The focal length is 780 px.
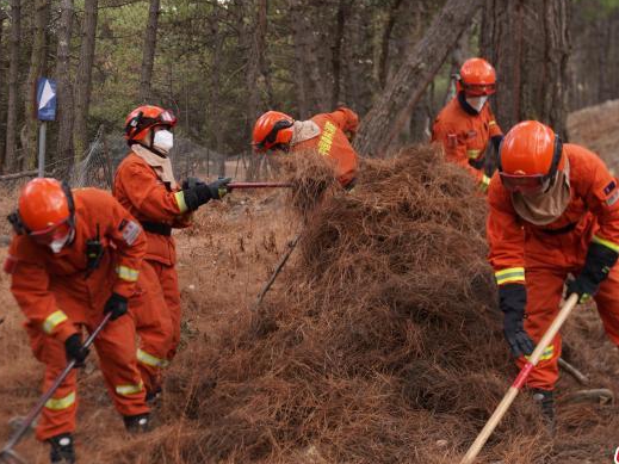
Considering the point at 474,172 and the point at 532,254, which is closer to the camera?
the point at 532,254

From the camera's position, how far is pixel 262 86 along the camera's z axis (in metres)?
13.4

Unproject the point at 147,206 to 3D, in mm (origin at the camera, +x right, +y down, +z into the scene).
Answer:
(-1046, -163, 5078)

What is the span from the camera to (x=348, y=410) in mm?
4317

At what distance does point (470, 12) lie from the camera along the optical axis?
823cm

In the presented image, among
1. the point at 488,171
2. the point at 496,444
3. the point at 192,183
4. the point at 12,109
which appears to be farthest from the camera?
the point at 12,109

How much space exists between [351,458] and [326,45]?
39.0ft

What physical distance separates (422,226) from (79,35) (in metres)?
7.82

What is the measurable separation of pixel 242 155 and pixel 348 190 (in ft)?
7.89

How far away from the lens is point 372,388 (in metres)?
4.47

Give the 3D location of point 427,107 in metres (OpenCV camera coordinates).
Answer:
(2.45, -2.57, 15.94)

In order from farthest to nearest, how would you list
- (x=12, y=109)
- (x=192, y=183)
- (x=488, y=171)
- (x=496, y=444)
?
1. (x=12, y=109)
2. (x=488, y=171)
3. (x=192, y=183)
4. (x=496, y=444)

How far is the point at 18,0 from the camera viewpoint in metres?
11.7

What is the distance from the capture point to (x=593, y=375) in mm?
5617

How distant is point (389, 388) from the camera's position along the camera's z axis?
4517 mm

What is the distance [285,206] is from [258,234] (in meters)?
1.48

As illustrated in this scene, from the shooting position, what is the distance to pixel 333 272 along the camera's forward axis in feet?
17.1

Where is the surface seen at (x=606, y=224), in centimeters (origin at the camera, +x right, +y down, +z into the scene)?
(169, -4, 435)

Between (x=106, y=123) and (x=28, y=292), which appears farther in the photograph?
(x=106, y=123)

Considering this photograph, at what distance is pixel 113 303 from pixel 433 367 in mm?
1888

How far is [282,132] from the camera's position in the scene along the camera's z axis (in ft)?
19.1

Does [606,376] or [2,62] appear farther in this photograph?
[2,62]

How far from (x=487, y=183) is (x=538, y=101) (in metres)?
0.77
